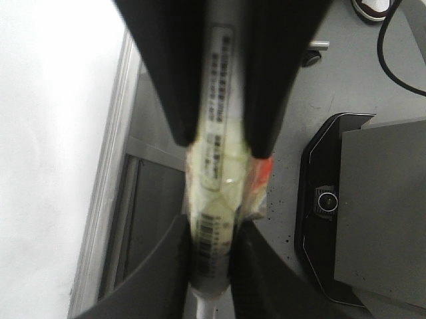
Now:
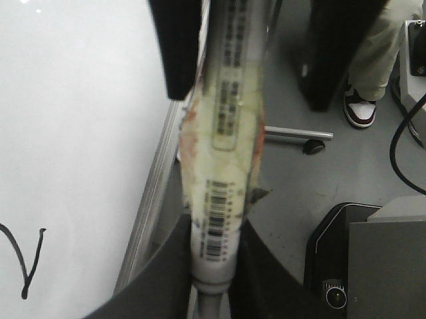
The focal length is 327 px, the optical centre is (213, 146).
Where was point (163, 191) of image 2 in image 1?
[130, 104]
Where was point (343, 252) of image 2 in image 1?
[336, 161]
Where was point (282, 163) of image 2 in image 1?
hidden
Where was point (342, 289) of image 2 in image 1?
[333, 194]
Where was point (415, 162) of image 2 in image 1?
[415, 66]
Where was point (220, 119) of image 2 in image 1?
moved
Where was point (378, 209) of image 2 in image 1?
[372, 116]
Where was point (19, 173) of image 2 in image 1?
out of view
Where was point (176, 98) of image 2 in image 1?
moved
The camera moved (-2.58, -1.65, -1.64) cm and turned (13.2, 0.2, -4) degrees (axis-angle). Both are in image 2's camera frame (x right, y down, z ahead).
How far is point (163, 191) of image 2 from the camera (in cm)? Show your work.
Same point in image 1: (130, 104)
Lens distortion: small
Corrected for the turn = (130, 104) rotated by (-13.2, -0.2, 4) degrees = (130, 174)
Shift in x = 130 - 163 = -33 px
Pixels from centre = 130 - 213 = -83 px
Depth = (focal length * move right - pixels from centre * move ahead) / shift = (327 * (-2.58) - (-83) * (-1.64)) / (-33) = (-843.66 - 136.12) / (-33) = -979.78 / (-33) = 29.7 cm
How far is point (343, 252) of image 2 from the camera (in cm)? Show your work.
Same point in image 1: (336, 161)
Lens distortion: small
Corrected for the turn = (336, 161) rotated by (-13.2, -0.2, 4) degrees = (336, 248)
Shift in x = 336 - 343 = -7 px, too small to triangulate
Estimated depth ~ 86.8 cm
